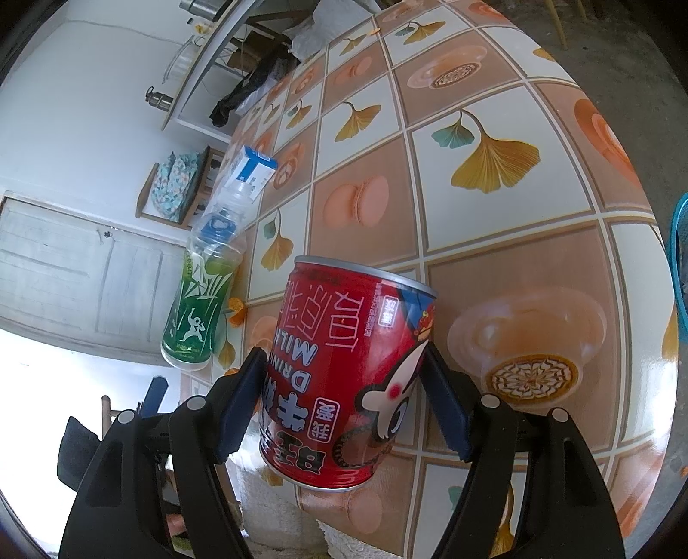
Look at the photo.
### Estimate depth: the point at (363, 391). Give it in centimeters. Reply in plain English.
In camera coordinates, the point at (363, 391) has a depth of 8.1 centimeters.

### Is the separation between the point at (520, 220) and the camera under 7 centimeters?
No.

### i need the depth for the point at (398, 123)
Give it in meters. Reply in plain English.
Relative to the camera, the point at (398, 123) sits at a depth of 0.165 meters.

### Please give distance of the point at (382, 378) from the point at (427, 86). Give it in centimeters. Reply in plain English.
The straight-line distance between the point at (382, 378) and the point at (427, 86) is 20.1 centimeters.

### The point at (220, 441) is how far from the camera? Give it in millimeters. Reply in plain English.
Looking through the camera, the point at (220, 441) is about 61 millimeters away.

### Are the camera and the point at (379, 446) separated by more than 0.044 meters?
Yes.

